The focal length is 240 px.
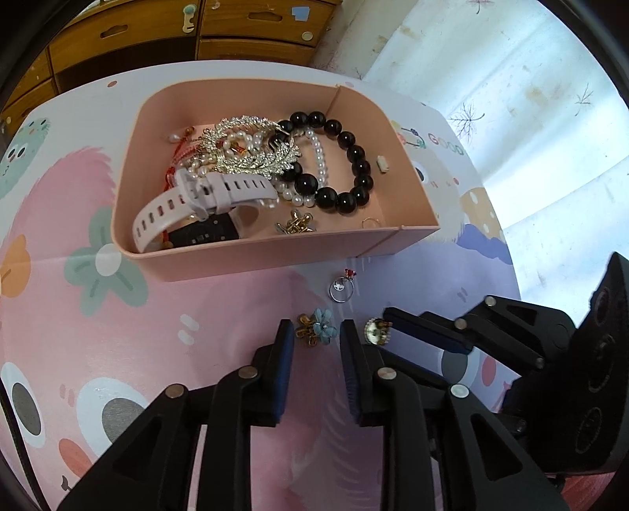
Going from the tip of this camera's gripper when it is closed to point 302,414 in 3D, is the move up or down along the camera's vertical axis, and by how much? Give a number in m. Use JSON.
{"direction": "down", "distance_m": 0.052}

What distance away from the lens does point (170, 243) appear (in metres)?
0.117

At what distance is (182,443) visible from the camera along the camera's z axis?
0.048 meters

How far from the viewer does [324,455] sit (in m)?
0.118

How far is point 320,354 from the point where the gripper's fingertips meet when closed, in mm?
20

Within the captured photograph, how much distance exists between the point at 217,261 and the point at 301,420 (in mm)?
101

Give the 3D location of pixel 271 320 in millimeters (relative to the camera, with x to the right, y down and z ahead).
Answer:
(-24, 30, 135)

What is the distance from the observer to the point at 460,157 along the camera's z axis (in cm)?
28.4

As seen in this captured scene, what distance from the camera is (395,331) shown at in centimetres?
16.0

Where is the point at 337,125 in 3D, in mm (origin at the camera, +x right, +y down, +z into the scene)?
(20, -117, 175)

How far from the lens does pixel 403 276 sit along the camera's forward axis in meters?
0.175

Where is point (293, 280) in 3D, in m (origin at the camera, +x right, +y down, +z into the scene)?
(-0.012, 0.008, 0.146)

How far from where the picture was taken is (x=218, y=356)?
0.119 metres

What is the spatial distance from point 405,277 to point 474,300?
97mm

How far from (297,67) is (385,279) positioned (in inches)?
10.60

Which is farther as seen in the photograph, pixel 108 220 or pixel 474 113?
pixel 474 113

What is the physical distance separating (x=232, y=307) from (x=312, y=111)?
16.5 cm

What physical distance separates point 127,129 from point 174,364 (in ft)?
0.618

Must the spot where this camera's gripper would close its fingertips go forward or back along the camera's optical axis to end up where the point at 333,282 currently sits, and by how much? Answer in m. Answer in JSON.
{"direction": "forward", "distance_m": 0.024}

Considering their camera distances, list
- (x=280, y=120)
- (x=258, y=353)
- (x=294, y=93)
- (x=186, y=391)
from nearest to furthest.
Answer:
1. (x=186, y=391)
2. (x=258, y=353)
3. (x=294, y=93)
4. (x=280, y=120)

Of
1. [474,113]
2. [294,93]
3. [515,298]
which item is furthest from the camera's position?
[474,113]

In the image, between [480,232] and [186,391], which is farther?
[480,232]

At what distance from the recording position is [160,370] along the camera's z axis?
105mm

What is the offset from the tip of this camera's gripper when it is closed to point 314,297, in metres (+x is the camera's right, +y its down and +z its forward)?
(0.001, -0.016, 0.017)

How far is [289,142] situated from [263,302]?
107 mm

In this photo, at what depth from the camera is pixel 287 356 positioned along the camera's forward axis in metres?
0.093
